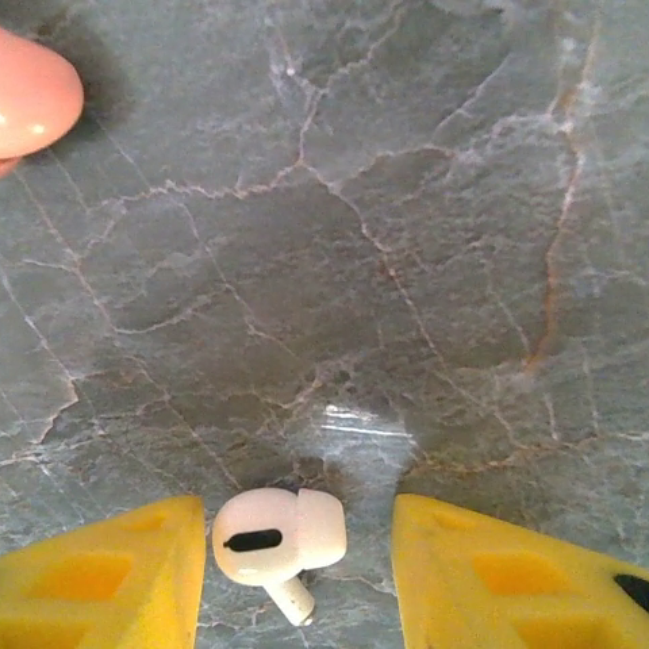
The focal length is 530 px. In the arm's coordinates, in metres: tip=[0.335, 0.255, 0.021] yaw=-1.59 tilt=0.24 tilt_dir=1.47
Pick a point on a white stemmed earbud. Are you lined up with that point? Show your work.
White stemmed earbud: at (273, 534)
Where the gripper would land: (298, 518)
Error right in the picture ≈ -0.002 m
Error up in the picture ≈ 0.005 m, ignoring height (the point only appears below the landing spot because of the viewpoint)
Picture right, in the arm's axes = (cos(yaw), sin(yaw)) = (cos(-1.59), sin(-1.59)) = (-0.019, -1.000)
Picture up, in the arm's axes = (-sin(yaw), cos(yaw)) = (1.000, -0.019)
Move = error right · picture right + error up · picture up = -0.002 · (-0.019, -1.000) + 0.005 · (1.000, -0.019) = (0.005, 0.002) m
Goal = tip + move = (0.335, 0.255) + (0.005, 0.002) = (0.340, 0.257) m
Length of the move = √(0.005² + 0.002²) = 0.005 m
Lined up (within 0.02 m)? 0.005 < 0.02, so yes
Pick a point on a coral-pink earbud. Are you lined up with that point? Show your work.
Coral-pink earbud: at (7, 95)
Where the gripper would land: (298, 518)
Error right in the picture ≈ -0.032 m
Error up in the picture ≈ 0.069 m
Picture right, in the arm's axes = (cos(yaw), sin(yaw)) = (cos(-1.59), sin(-1.59)) = (-0.019, -1.000)
Picture up, in the arm's axes = (-sin(yaw), cos(yaw)) = (1.000, -0.019)
Move = error right · picture right + error up · picture up = -0.032 · (-0.019, -1.000) + 0.069 · (1.000, -0.019) = (0.070, 0.031) m
Goal = tip + move = (0.335, 0.255) + (0.070, 0.031) = (0.405, 0.286) m
Length of the move = √(0.070² + 0.031²) = 0.077 m
Lined up (within 0.02 m)? 0.077 ≥ 0.02, so no
